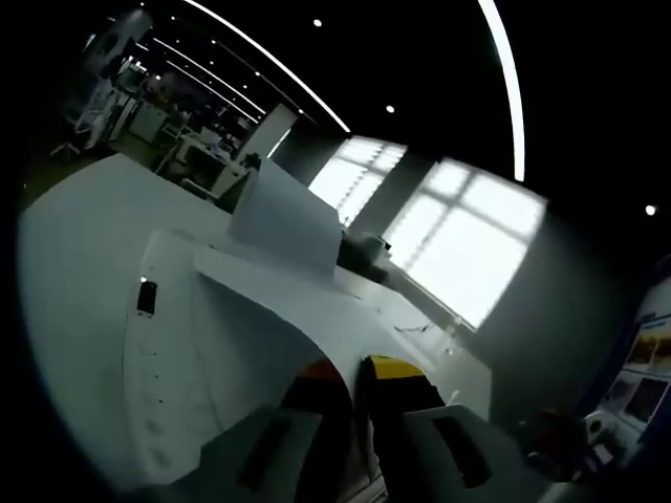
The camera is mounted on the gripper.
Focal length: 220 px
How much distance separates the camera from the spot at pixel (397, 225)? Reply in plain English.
Looking through the camera, the spot at pixel (397, 225) is about 3055 mm away.
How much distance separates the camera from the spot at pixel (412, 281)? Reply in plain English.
Looking through the camera, the spot at pixel (412, 281) is about 2649 mm away.
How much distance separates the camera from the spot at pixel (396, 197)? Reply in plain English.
Looking through the camera, the spot at pixel (396, 197) is about 3243 mm away.
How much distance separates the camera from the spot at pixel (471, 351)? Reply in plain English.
Looking through the camera, the spot at pixel (471, 351) is about 1936 mm away.
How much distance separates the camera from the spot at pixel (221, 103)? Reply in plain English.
Looking through the camera, the spot at pixel (221, 103) is about 3793 mm away.
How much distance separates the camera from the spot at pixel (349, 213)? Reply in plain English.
Looking through the camera, the spot at pixel (349, 213) is about 3678 mm away.
